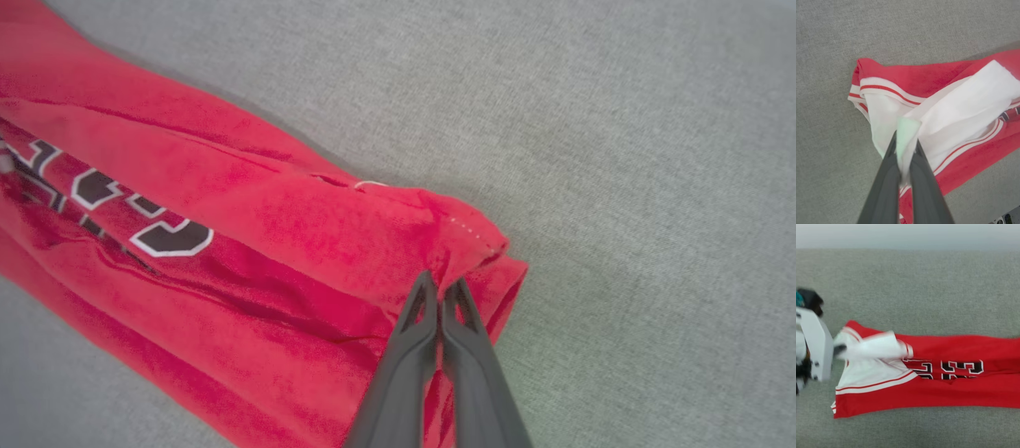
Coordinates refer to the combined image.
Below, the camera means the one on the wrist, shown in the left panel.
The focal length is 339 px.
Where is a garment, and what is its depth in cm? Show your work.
Location: (224, 249)
Edge pixels: (139, 374), (265, 121)
Apparent span = sqrt((265 - 139)**2 + (374 - 121)**2) = 283 px
Real span ~ 13.2 cm
Distance from the camera = focal length * real span / apparent span = 339 * 13.2 / 283 = 15.8 cm
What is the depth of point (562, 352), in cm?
15.5
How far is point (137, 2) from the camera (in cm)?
20.2
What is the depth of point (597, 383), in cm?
15.2
